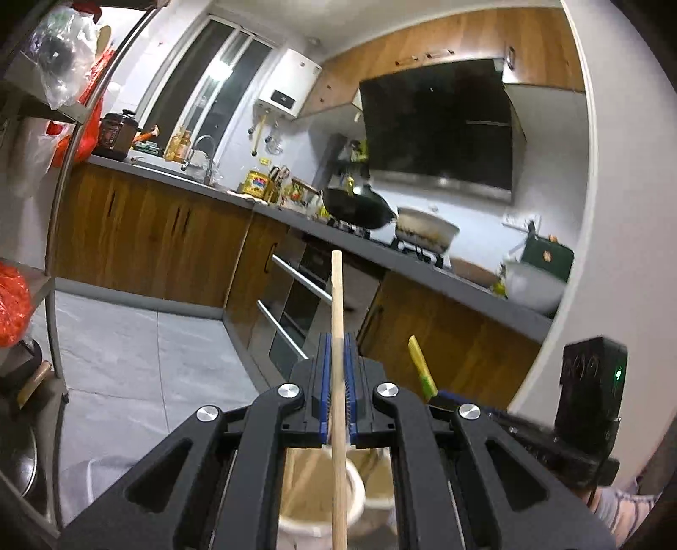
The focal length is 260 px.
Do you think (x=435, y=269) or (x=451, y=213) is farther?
(x=451, y=213)

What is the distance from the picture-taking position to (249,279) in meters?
1.31

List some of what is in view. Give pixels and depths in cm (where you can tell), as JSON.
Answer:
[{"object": "wok", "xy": [360, 207], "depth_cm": 109.3}, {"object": "wooden chopstick", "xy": [337, 322], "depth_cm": 13.3}, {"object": "white ceramic holder", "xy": [322, 506]}]

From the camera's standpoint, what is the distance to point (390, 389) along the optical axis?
0.08m

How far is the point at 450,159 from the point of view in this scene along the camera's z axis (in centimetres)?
102.7

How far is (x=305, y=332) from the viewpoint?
870 mm

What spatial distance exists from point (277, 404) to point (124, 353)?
124.1 cm

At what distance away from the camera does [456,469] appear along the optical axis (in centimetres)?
5.3

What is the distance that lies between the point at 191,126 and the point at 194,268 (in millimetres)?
1162

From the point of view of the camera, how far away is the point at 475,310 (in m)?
0.47

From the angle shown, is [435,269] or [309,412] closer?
[309,412]

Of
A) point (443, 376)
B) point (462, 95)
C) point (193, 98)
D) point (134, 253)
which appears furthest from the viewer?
point (193, 98)

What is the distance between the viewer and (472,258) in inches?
40.29

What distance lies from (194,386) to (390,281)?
2.989ft

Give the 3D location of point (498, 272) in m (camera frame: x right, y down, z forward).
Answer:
(0.669, -0.023, 0.920)

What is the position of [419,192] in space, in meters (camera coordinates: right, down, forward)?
(0.452, -0.457, 1.296)

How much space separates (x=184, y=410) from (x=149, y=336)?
1.694 feet

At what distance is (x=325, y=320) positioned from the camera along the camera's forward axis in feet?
2.64
